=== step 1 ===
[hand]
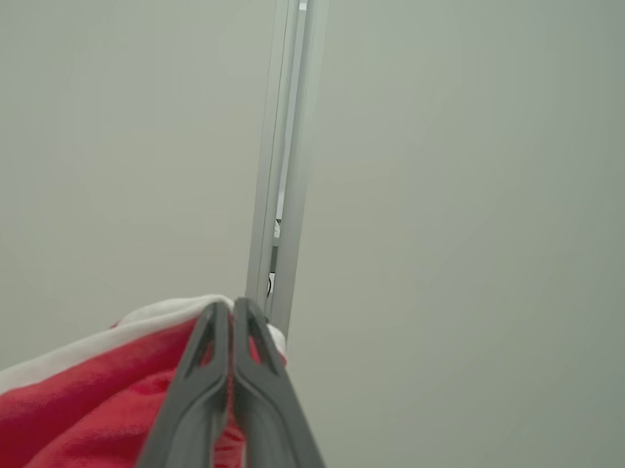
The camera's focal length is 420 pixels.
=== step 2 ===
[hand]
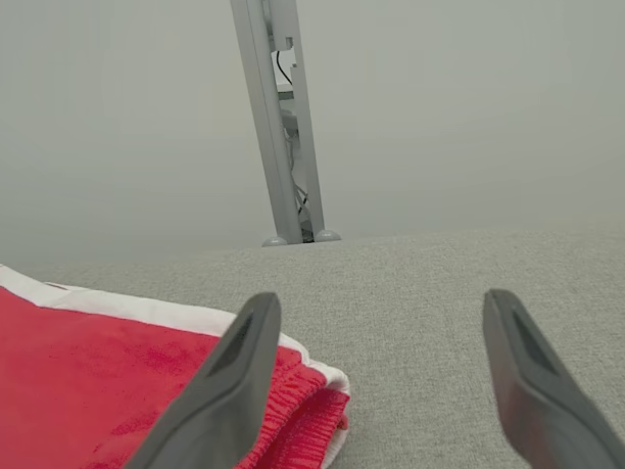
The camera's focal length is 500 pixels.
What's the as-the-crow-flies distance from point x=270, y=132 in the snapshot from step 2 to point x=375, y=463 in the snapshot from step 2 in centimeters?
54.1cm
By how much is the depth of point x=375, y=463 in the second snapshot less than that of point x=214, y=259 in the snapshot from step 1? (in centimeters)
44.8cm
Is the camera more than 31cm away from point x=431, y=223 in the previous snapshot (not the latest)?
yes
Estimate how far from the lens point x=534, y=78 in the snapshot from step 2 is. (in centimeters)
63.1cm
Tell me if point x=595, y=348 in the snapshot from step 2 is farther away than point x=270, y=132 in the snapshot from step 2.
no
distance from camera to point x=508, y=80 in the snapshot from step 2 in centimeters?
63.6cm
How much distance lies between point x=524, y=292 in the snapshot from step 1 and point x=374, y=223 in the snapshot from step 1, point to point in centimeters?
23.3cm
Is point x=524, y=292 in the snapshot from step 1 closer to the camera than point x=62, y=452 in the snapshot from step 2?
no
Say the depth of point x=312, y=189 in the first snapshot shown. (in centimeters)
66.2cm
